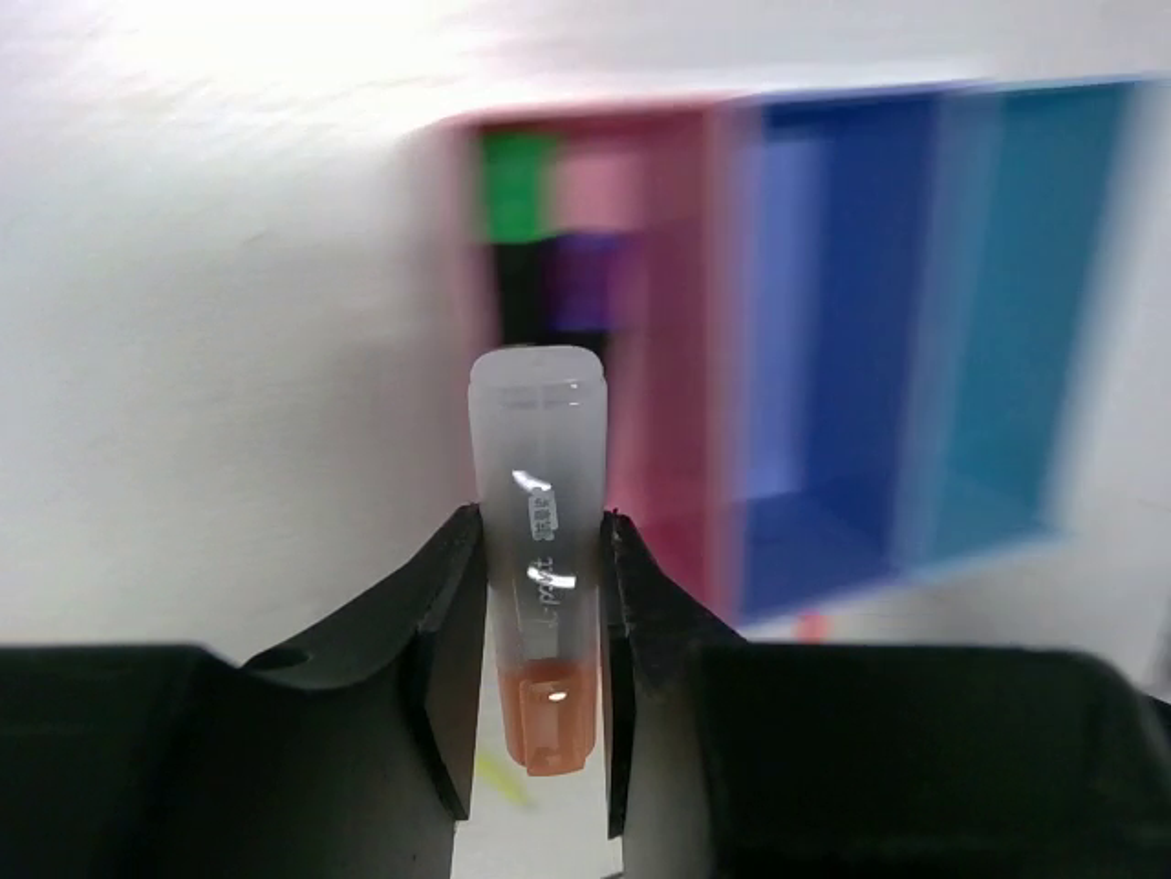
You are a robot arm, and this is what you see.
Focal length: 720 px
Input: Any idea how wide the green cap is, in cm? No need to be exact. Write numbers in words.
Output: two centimetres
Input: Give me the depth of the green cap. Measure in cm. No need to be exact. Write numbers in words.
Output: twenty-two centimetres
Input: Estimate the physical length of the green cap from the picture. Measure in cm. No need to be exact. Write numbers in words.
Output: three centimetres
